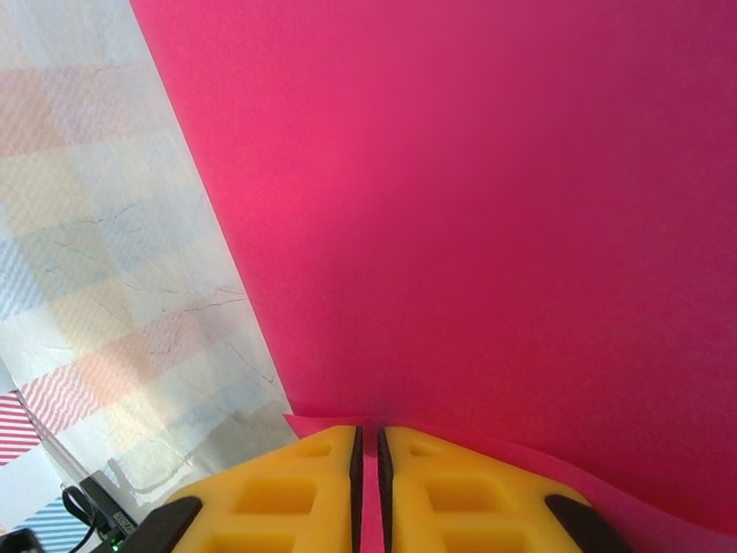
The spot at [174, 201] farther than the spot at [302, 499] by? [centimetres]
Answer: Roughly 3.9cm
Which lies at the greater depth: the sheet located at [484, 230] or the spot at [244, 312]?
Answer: The spot at [244, 312]
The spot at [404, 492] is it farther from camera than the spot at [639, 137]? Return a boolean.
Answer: True
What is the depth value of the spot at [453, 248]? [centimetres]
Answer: Roughly 6.2cm
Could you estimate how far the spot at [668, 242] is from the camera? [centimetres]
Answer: Roughly 4.6cm
